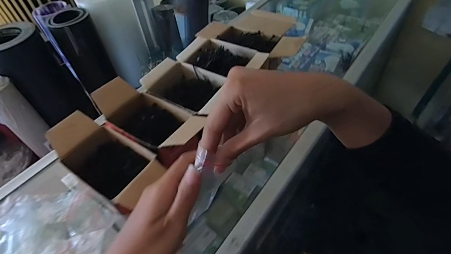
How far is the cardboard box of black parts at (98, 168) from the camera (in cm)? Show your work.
Edges: (47, 131), (137, 202)
True span ≈ 17.2 cm
Span in pixels = √((137 − 47)² + (202 − 131)²) = 115 px
Focal length ≈ 270 px
Depth = focal length × true span / span in pixels = 270 × 17.2 / 115 = 40.4 cm
